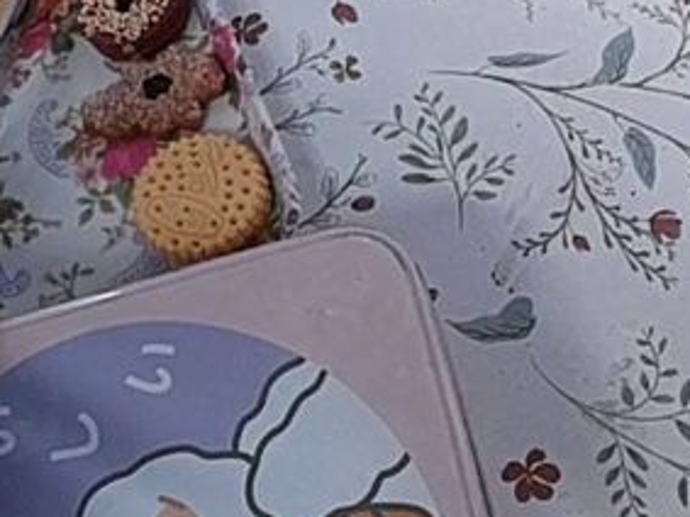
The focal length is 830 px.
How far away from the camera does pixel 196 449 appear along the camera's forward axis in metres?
0.204

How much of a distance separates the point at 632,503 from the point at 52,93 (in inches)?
10.40

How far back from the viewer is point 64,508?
0.664ft

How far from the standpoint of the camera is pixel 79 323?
0.221 m

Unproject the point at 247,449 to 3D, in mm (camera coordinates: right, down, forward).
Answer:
(-24, 47, 202)

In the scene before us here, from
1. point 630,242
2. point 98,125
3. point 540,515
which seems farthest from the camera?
point 98,125

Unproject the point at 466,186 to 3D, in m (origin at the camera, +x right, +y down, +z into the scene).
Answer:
(0.042, -0.024, 0.282)

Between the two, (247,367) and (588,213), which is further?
(588,213)

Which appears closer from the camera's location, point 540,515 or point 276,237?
point 540,515

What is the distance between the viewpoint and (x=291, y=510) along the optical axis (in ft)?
0.637

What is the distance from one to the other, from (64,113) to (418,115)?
0.457ft

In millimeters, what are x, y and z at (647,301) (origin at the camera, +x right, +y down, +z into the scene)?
(99, 13, 259)

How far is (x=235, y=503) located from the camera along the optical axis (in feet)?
0.645

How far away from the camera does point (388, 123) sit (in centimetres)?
29.6

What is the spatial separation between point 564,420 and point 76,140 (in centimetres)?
20.6

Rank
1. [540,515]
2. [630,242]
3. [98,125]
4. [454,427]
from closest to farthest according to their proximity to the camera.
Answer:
[454,427]
[540,515]
[630,242]
[98,125]

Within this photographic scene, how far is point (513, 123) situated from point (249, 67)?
0.335 feet

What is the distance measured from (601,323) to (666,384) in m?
0.029

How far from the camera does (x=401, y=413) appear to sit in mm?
199

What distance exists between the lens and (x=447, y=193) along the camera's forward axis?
0.283m

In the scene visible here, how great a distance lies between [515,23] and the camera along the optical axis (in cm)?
30.3

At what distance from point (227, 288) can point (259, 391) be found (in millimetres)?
29

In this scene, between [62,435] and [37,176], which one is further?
[37,176]
